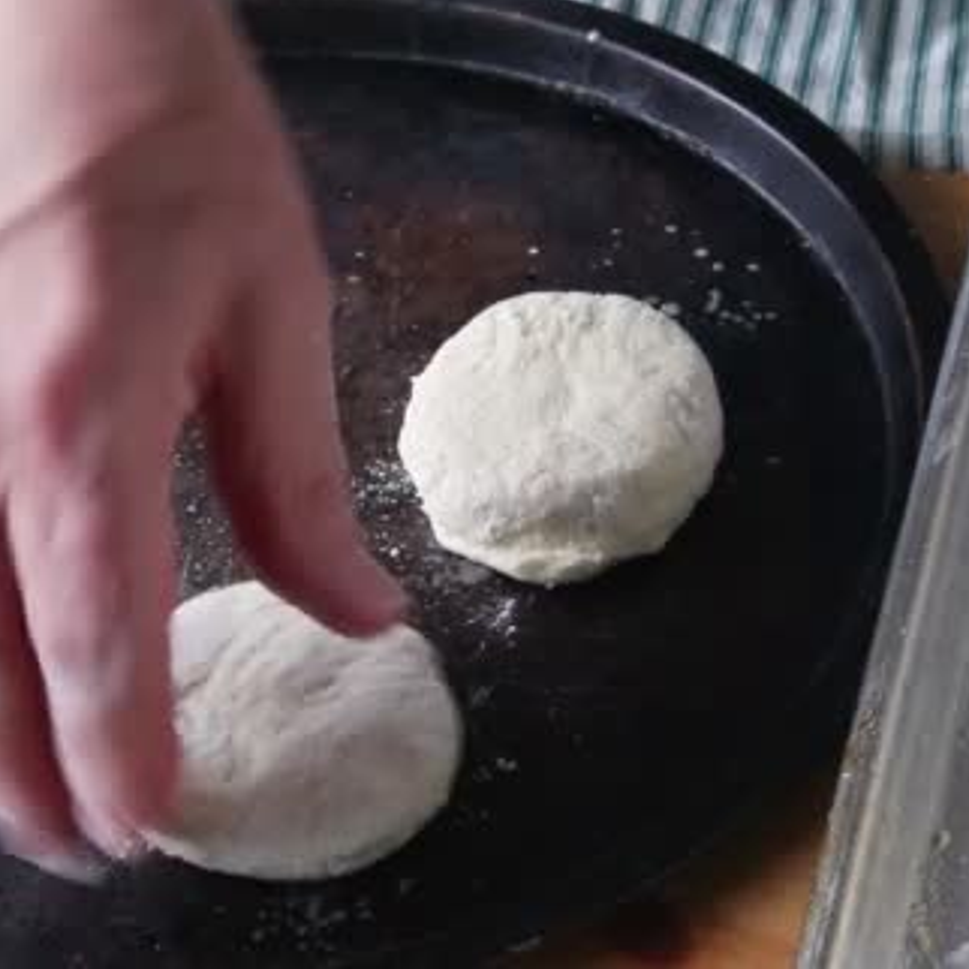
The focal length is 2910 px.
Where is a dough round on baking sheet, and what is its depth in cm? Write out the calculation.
Location: (564, 434)
Edge pixels: (416, 482), (714, 383)
Size in pixels = sqrt((714 - 416)**2 + (482 - 383)**2) = 314 px
Actual size ~ 6.5 cm
Distance = focal length * actual size / size in pixels = 2910 * 6.5 / 314 = 60.2 cm
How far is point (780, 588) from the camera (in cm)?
59.2
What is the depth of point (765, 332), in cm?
64.7
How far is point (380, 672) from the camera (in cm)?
56.2
